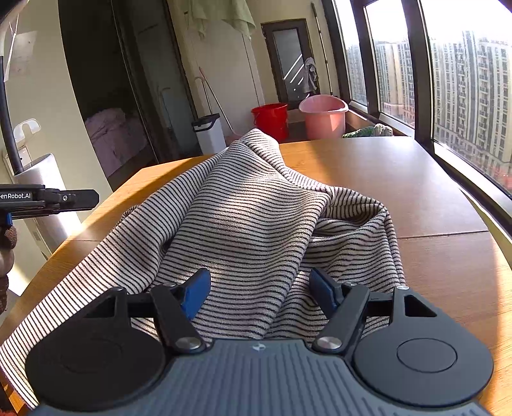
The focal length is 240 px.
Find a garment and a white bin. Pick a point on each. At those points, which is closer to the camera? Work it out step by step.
Garment: pixel (310, 67), depth ~ 198.4 cm
White bin: pixel (207, 127), depth ~ 178.8 cm
Compare the depths: 178.8 < 198.4
Closer to the camera: white bin
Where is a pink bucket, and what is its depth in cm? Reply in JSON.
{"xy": [320, 119], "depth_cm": 171.8}
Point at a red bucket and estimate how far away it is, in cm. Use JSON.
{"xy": [271, 117], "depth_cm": 197.3}
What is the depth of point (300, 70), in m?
2.044
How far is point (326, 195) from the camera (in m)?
0.189
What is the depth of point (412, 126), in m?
1.131
